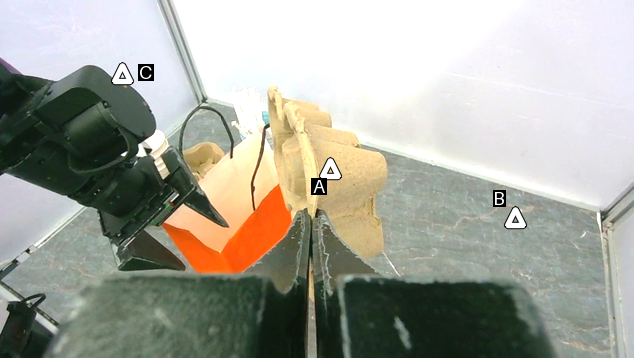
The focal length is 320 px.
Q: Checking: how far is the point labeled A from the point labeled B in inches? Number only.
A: 28.2
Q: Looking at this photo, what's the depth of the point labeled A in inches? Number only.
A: 5.8
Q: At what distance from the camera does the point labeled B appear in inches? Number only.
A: 27.9
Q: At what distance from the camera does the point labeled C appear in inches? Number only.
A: 33.9
